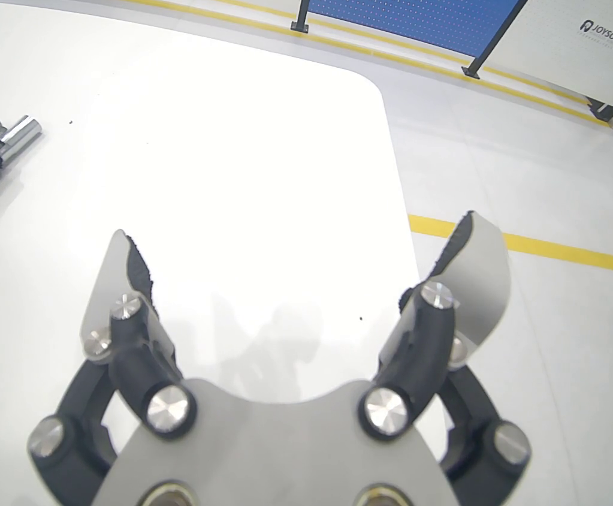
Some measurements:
Find the distance between the point at (206,324) and the camera. (in m) around 0.20 meters
Work out which of the point at (553,81) and the point at (596,243) is closer to the camera. the point at (596,243)
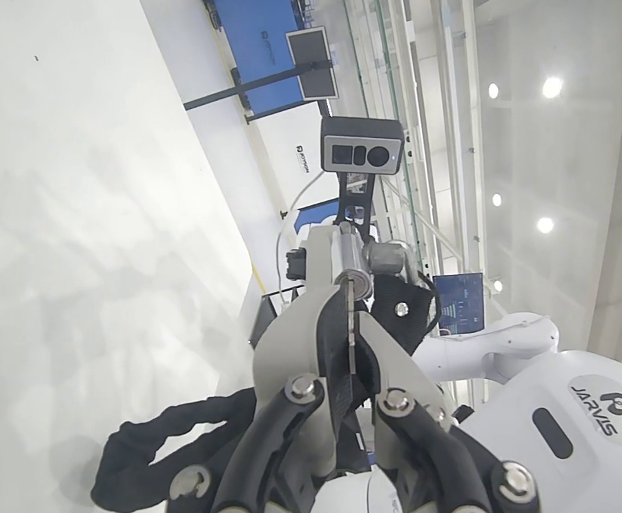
Find the distance between the point at (376,57) and the camera. (in m) around 5.00 meters
Work out which of the point at (542,96) and the point at (391,498) is closer to the camera. the point at (391,498)
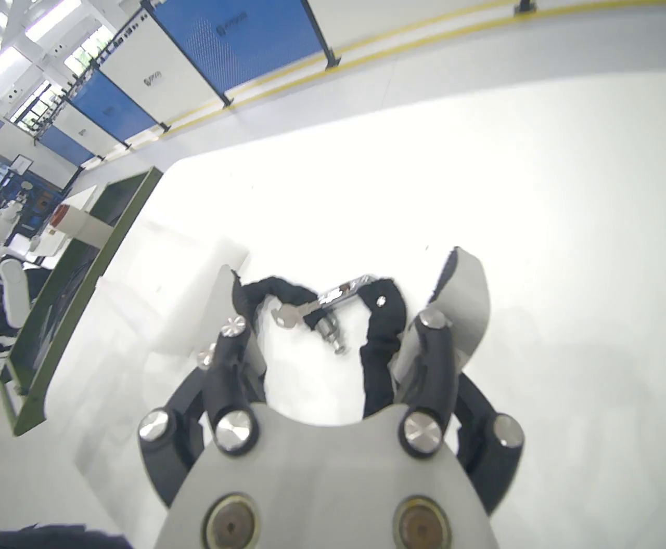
Find the distance between the point at (154,41) and the camera. (in m) around 2.50 meters
Work out which of the point at (88,281) and the point at (382,106) is closer to the camera. the point at (88,281)
